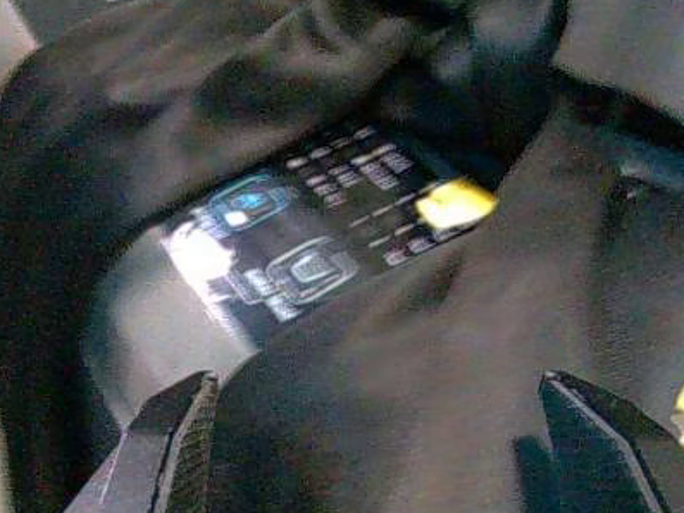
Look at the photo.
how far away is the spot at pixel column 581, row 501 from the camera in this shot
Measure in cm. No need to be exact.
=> 10 centimeters
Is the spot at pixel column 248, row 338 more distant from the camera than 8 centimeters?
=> Yes
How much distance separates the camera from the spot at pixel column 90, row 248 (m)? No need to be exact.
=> 0.20 meters
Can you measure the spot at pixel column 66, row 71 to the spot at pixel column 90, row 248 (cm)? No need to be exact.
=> 8 centimeters
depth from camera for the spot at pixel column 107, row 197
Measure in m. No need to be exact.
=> 0.20 meters
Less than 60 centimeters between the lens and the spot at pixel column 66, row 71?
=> Yes
